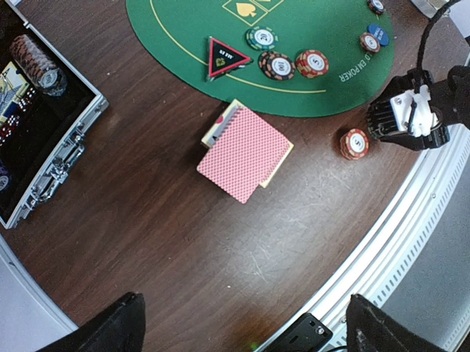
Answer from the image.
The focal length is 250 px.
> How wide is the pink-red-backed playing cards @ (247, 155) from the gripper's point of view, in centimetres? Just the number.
7.4
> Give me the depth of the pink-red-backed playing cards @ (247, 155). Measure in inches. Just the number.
10.4
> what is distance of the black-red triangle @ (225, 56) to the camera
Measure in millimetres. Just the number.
287
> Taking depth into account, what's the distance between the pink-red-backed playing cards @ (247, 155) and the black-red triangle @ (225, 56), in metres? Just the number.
0.136
